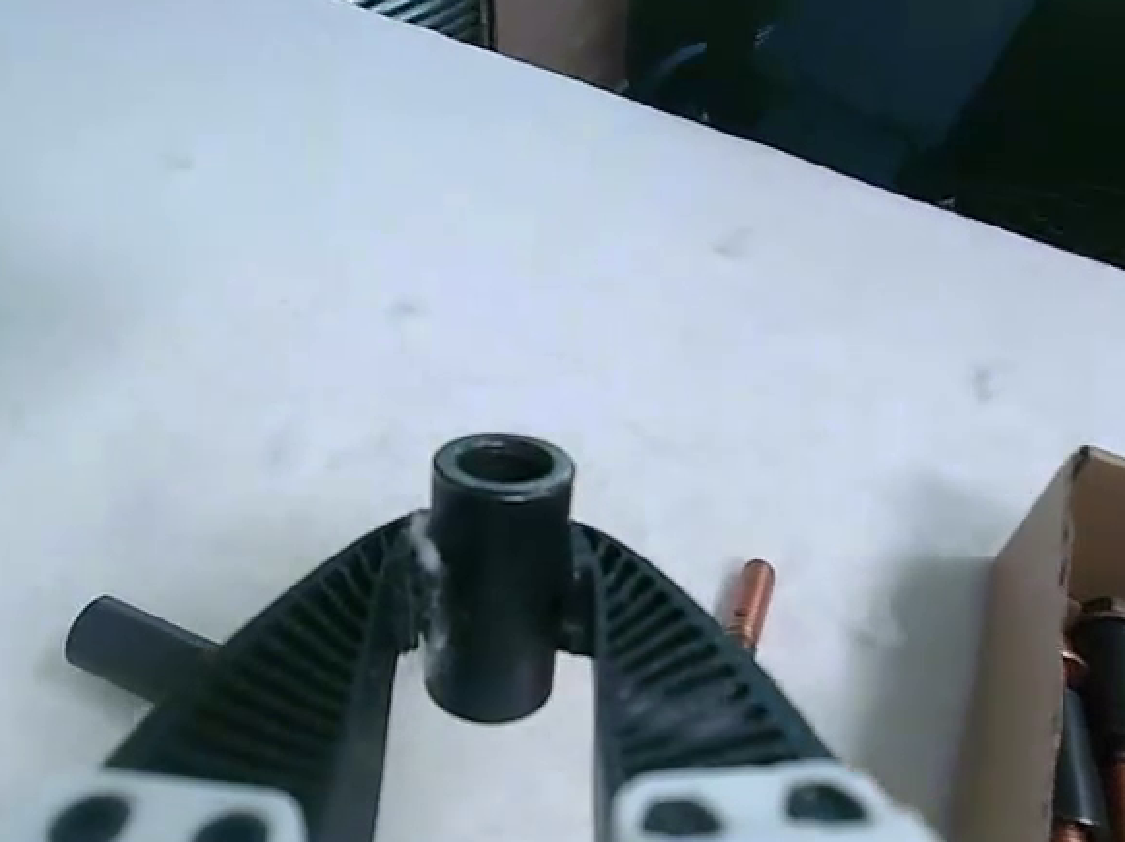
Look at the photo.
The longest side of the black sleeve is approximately 1.6 inches.
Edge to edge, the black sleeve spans 0.8 inches.
